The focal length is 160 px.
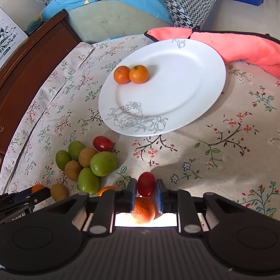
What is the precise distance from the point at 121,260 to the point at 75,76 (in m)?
0.43

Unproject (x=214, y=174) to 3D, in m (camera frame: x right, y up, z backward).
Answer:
(0.077, -0.035, -0.150)

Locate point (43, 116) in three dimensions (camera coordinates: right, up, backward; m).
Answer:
(-0.255, 0.065, -0.368)

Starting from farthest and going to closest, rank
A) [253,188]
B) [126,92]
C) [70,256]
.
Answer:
[126,92]
[253,188]
[70,256]

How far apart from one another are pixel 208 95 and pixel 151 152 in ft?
0.32

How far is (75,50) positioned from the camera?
415 millimetres

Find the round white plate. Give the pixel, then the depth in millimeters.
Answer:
[190,86], 202 millimeters

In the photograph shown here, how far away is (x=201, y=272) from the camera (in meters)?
0.03

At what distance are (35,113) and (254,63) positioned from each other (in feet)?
1.62

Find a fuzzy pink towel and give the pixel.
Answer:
(254, 53)

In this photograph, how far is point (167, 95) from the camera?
0.21 m

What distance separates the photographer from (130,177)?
0.19 m

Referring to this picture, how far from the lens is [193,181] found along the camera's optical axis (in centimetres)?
15.8

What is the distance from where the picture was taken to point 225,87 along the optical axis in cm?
18.9

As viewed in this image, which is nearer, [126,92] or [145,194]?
[145,194]

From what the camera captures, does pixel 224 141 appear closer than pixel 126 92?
Yes

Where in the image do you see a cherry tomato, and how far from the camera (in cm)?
(145, 184), 13.9 cm

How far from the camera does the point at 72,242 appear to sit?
0.05 meters

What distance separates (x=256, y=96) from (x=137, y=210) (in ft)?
0.66

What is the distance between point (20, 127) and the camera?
340 mm
